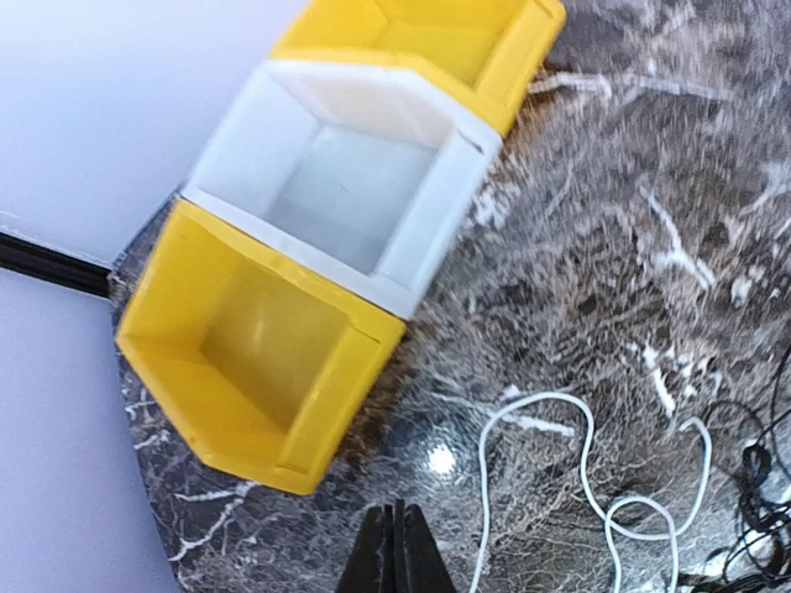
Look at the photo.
Q1. Rotate the picture 90 degrees clockwise: which edge, top or bottom, is the yellow bin located at <260, 357> now closer to?
A1. Top.

Q2. As a diptych made by cutting this image in two, which panel shows the part of the yellow bin located at <260, 357>, right or left?
A2. Left.

